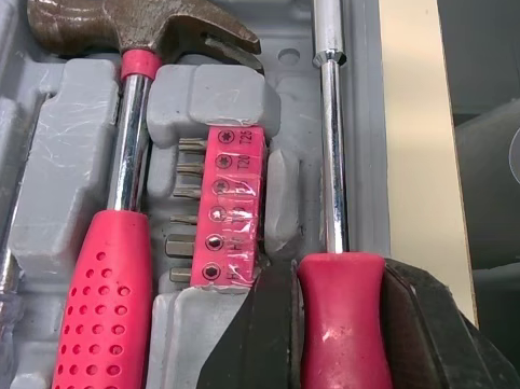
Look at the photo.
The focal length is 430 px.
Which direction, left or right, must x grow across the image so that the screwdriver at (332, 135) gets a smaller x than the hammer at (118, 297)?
left
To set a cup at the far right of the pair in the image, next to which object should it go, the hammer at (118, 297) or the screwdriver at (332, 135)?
the screwdriver
